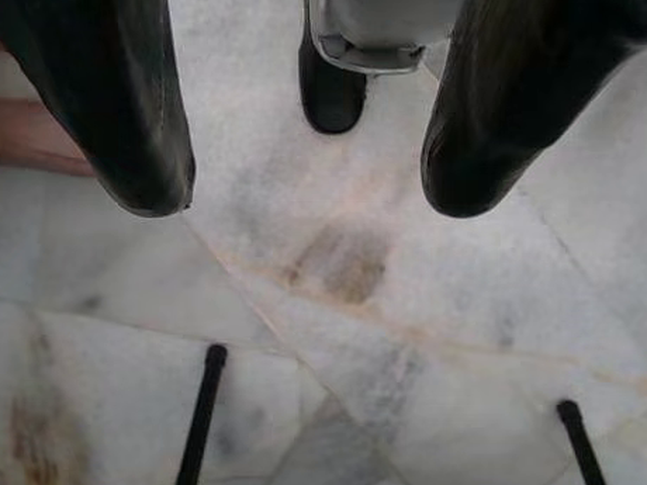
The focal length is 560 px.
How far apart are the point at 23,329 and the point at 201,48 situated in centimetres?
39.8

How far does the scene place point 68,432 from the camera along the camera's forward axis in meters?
0.69

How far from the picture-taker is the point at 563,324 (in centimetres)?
66.9

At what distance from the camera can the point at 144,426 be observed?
678 millimetres

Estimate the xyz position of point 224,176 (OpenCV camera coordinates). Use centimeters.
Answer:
(-11.1, -7.5, 63.0)

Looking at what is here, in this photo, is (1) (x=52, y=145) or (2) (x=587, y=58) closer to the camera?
(2) (x=587, y=58)

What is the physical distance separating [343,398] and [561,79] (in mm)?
640

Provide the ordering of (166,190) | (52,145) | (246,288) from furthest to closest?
(246,288) > (52,145) > (166,190)

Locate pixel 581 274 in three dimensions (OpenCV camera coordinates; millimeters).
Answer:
(298, 37, 662)

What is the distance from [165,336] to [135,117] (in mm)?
630

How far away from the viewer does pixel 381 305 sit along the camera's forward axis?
25.96 inches

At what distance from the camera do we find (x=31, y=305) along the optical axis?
2.171 ft

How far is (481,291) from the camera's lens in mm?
661

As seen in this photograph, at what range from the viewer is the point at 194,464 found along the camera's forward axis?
0.54 meters

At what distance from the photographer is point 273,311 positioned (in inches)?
25.84

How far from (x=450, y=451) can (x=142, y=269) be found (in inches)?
16.74

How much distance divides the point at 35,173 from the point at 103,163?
643mm

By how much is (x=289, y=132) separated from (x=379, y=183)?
116 millimetres

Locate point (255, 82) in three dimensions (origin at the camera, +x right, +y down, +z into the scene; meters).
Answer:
(-0.074, -0.176, 0.611)

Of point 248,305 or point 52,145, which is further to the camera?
point 248,305

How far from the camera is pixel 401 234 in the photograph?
0.65 meters

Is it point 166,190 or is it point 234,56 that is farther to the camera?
point 234,56

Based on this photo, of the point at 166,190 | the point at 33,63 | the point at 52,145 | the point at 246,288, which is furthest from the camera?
the point at 246,288
